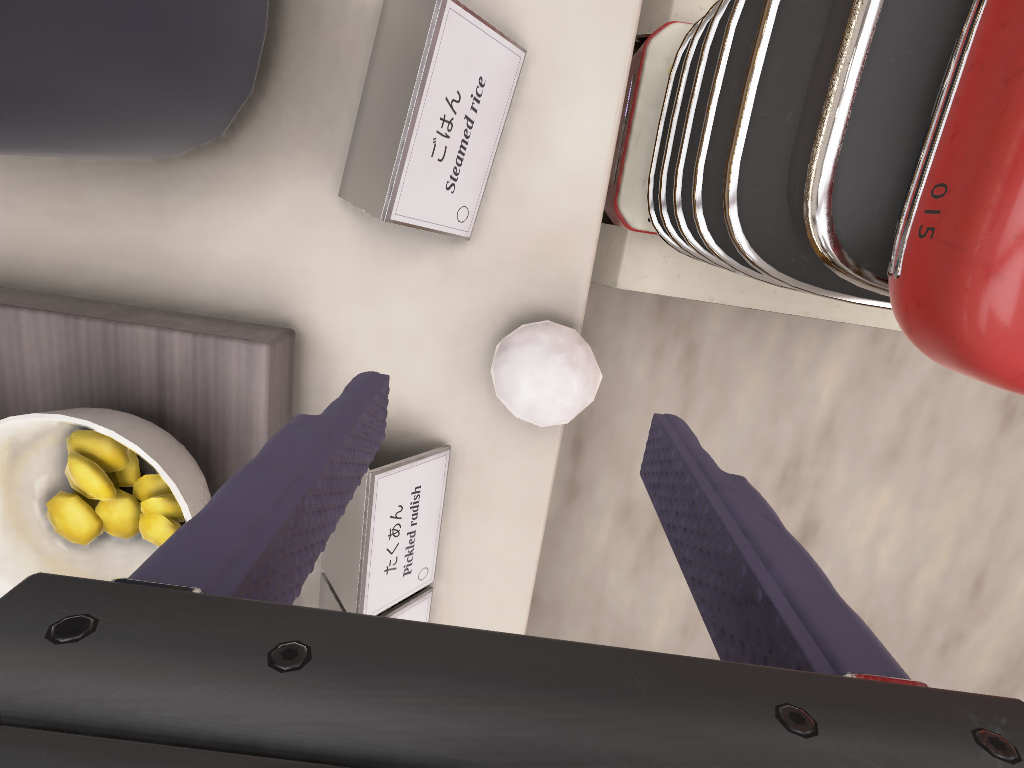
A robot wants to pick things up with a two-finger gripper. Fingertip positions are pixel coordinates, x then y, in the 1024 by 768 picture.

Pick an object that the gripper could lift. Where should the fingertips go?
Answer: [[476, 376], [616, 356]]

